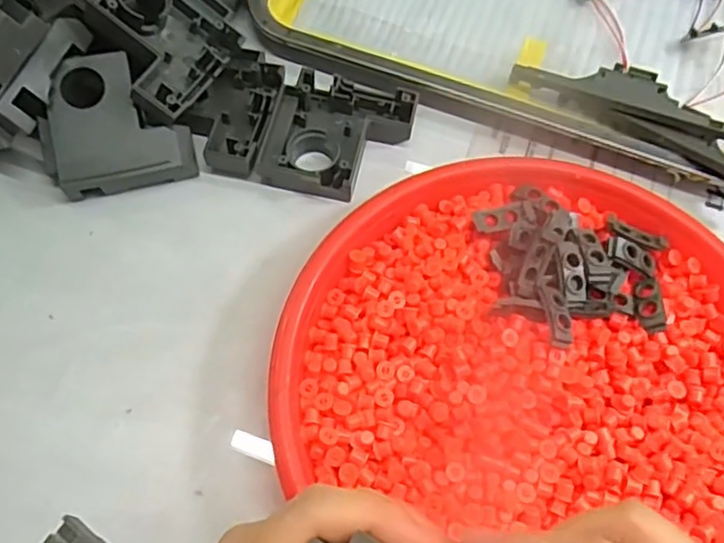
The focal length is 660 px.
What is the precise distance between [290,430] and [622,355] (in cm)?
17.1

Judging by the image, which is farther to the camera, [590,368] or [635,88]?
[635,88]

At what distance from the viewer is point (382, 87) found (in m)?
0.41

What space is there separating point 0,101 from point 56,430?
0.567ft

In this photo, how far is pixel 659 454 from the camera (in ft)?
1.01

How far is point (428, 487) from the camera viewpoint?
30.1cm

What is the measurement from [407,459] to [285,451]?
56 millimetres

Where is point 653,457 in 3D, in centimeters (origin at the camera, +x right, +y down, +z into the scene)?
(13.7, 8.7, 30.8)

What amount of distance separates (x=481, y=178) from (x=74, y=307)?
23.5 centimetres

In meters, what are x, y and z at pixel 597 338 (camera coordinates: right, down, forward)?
(0.120, 0.034, 0.336)

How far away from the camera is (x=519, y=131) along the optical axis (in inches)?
16.53

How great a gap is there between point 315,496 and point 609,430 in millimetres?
184

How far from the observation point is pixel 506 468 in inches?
11.96

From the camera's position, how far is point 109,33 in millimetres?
368

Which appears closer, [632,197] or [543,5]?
[632,197]

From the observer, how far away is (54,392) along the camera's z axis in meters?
0.33

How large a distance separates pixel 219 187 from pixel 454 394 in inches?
7.32

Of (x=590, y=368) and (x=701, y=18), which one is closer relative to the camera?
(x=590, y=368)

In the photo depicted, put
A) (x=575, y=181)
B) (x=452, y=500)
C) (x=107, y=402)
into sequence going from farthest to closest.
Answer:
1. (x=575, y=181)
2. (x=107, y=402)
3. (x=452, y=500)

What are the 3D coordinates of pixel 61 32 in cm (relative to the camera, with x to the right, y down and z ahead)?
(-16.7, -13.3, 36.5)

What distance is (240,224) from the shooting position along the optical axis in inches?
14.99

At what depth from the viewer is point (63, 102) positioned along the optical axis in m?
0.37

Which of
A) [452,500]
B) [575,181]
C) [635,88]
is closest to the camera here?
[452,500]
